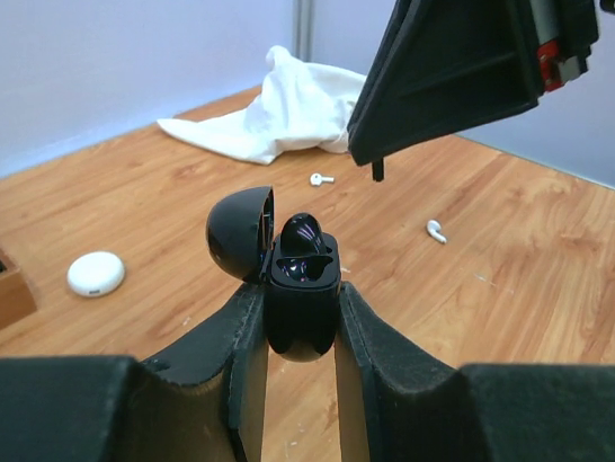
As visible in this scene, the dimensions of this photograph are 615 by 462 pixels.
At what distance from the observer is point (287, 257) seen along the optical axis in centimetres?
12.8

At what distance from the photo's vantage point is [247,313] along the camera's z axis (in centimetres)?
10.6

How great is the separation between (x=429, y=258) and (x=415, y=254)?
0.62 inches

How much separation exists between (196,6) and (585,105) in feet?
2.015

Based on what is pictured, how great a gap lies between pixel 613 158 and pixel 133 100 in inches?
29.05

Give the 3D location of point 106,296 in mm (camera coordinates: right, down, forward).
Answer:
(-184, 60, 399)

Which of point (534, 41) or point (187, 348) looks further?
point (534, 41)

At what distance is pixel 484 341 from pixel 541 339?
5.2 centimetres

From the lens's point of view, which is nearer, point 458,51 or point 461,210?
point 458,51

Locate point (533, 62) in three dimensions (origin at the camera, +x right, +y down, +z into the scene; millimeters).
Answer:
(87, -65, 169)

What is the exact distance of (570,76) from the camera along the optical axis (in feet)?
0.547

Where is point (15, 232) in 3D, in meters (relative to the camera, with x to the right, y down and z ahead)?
(-0.314, 0.002, 0.465)

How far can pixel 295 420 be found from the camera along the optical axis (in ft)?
1.035

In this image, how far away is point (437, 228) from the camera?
0.498 m

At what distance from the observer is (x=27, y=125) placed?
0.573 meters

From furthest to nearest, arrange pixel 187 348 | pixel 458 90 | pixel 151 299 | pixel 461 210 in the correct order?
pixel 461 210 > pixel 151 299 > pixel 458 90 > pixel 187 348

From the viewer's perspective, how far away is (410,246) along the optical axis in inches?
18.89

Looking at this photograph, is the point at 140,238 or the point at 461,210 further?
the point at 461,210

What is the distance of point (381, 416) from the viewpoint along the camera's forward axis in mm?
56

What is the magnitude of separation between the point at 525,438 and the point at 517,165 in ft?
2.235

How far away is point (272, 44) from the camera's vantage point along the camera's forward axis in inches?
33.84

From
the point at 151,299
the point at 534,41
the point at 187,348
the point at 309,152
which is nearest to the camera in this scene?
the point at 187,348

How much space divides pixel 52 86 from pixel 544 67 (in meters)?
0.605
